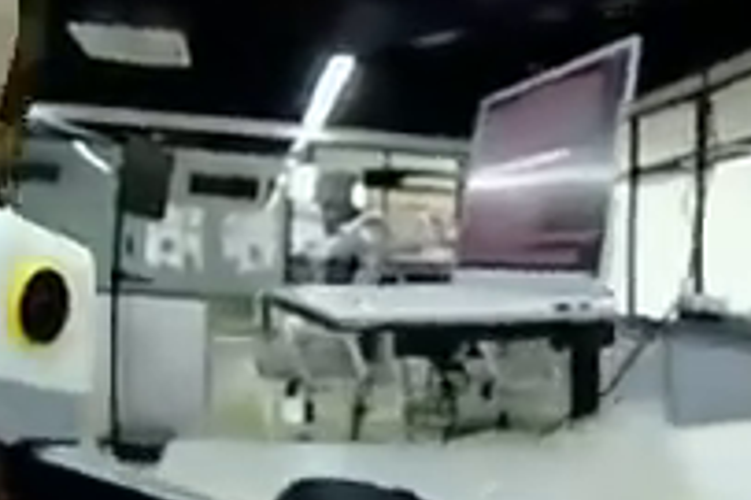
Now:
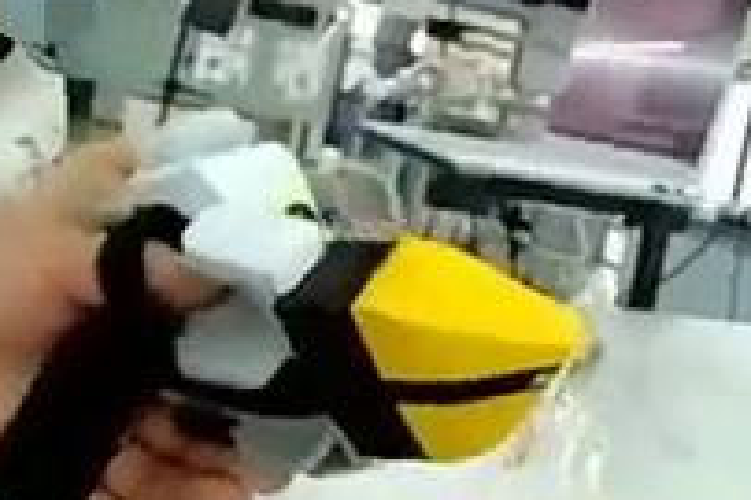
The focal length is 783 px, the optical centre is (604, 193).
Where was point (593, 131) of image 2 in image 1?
[500, 259]
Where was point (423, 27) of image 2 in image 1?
[360, 180]
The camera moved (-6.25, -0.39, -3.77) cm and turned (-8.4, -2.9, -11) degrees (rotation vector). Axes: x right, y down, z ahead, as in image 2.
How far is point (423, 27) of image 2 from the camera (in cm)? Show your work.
Match in image 1: (360, 180)
Lens distortion: too large to triangulate
Depth ≈ 560.6 cm
